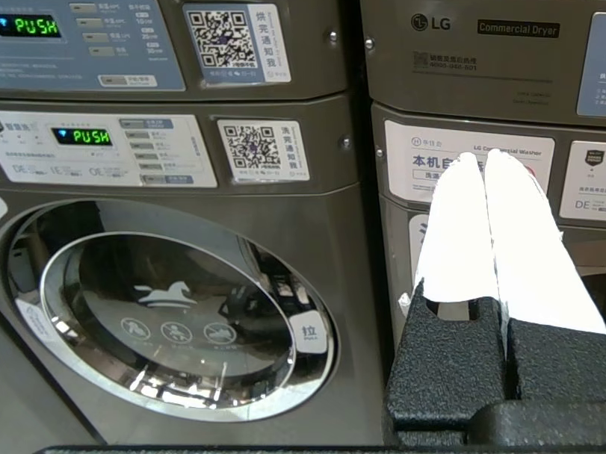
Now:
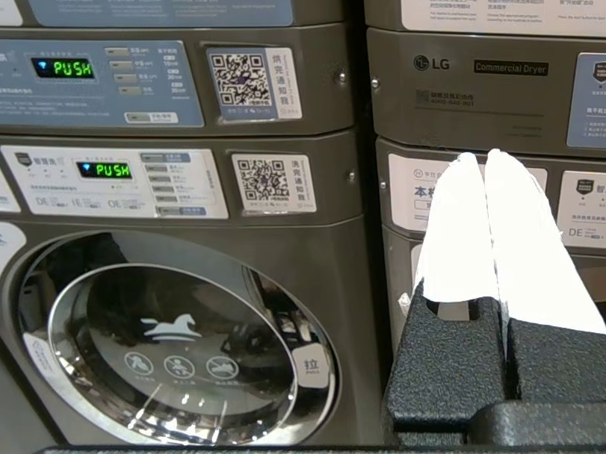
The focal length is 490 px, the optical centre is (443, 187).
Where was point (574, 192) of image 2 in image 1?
[583, 163]
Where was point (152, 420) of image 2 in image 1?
[154, 381]
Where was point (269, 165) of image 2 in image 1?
[257, 131]
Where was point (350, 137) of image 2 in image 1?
[344, 101]
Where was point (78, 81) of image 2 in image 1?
[44, 40]
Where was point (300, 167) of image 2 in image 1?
[291, 134]
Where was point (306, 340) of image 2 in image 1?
[304, 304]
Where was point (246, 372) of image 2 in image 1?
[244, 335]
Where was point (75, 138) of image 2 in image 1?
[48, 102]
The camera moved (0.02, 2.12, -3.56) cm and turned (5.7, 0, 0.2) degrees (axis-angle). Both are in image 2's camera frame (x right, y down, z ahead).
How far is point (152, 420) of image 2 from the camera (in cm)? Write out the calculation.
In image 1: (154, 381)
Lens distortion: small
Corrected for the turn = (154, 381) rotated by (-5.7, 0, -0.2) degrees = (141, 441)
Shift in y = 441 - 420 = 21 px
Pixels from centre = 441 - 187 = 254 px
Depth = (focal length * move down - pixels from centre * move ahead) / shift = (490 * 2.12 - 254 * (-3.56)) / 21 = (1038.8 - (-904.24)) / 21 = 1943.04 / 21 = 92.5 cm
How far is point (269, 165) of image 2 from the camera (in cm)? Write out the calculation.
In image 1: (257, 131)
Lens distortion: small
Corrected for the turn = (257, 131) rotated by (-5.7, 0, -0.2) degrees = (258, 181)
Shift in y = 181 - 165 = 16 px
Pixels from centre = 181 - 187 = -6 px
Depth = (focal length * move down - pixels from centre * move ahead) / shift = (490 * 2.12 - (-6) * (-3.56)) / 16 = (1038.8 - 21.36) / 16 = 1017.44 / 16 = 63.6 cm
